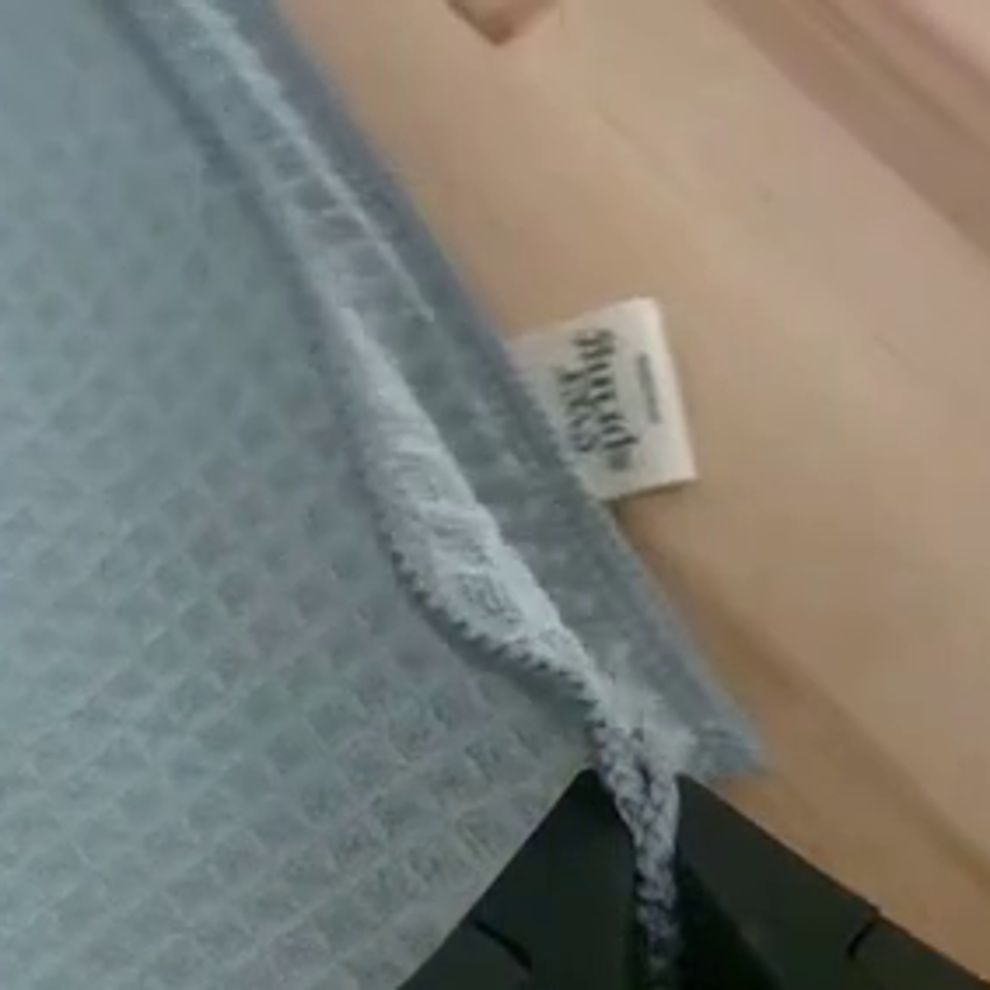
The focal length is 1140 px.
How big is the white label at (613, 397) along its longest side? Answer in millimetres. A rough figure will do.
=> 25 mm
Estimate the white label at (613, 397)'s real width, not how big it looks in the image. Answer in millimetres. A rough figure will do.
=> 18 mm
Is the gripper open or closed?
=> It looks closed or nearly closed.
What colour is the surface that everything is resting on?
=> The surface is a light tan colour.
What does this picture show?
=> A close-up of a textured, waffle-patterned cloth with a braided cord at its corner, lying on a tan surface with dark gripper parts at the bottom edge.
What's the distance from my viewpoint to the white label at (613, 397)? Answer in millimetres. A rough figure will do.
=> 152 mm
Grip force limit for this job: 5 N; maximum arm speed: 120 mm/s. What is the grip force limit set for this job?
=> 5 N
